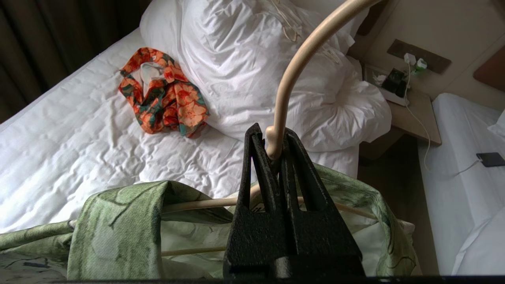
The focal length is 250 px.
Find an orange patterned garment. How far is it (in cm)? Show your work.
Location: (169, 107)
Edges: (136, 116), (185, 76)
Apparent size = √((185 − 136)² + (116 − 76)²) = 63 px
True size ≈ 22.5 cm
Depth = focal length × true size / apparent size = 250 × 22.5 / 63 = 89.3 cm
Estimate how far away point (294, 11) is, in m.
1.017
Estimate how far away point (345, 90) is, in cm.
104.7
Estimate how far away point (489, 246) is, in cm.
88.4
